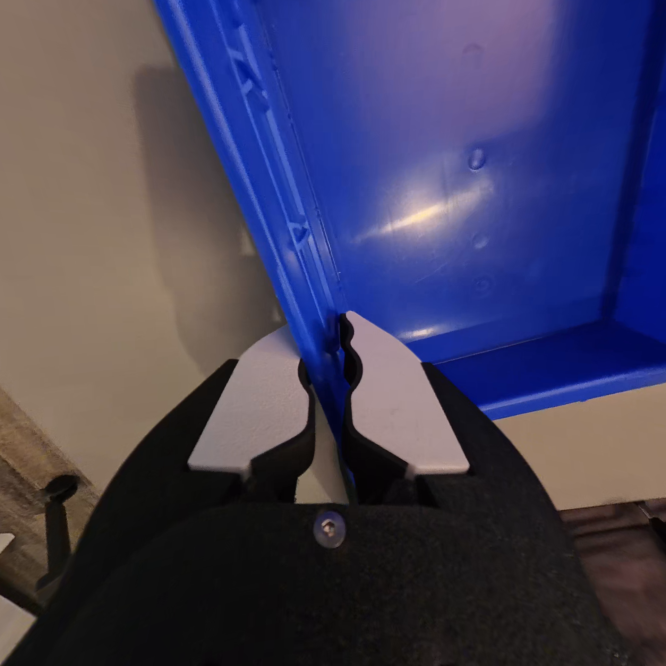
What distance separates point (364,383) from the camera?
~8.6 centimetres.

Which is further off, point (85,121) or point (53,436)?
Point (53,436).

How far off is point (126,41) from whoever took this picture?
~13.2 centimetres.

